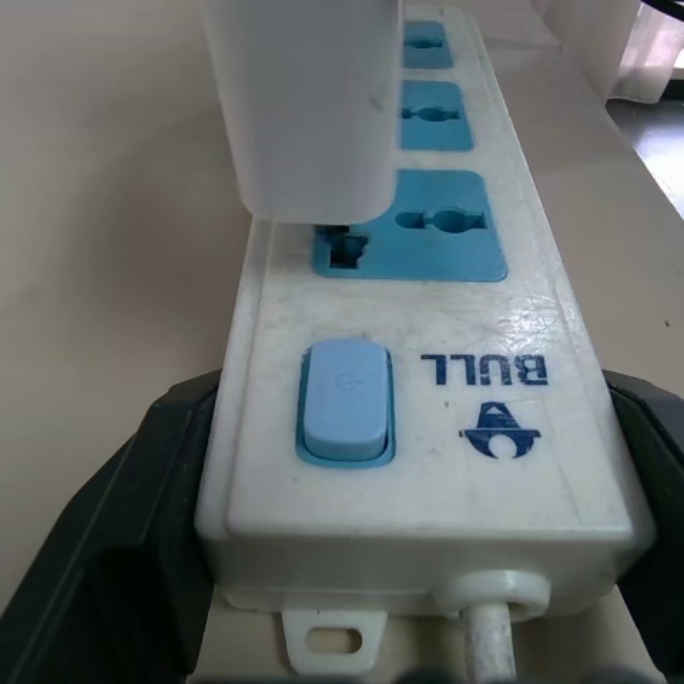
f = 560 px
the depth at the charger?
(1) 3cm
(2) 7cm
(2)
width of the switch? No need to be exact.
1cm
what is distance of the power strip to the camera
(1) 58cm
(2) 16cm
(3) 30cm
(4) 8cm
(4)
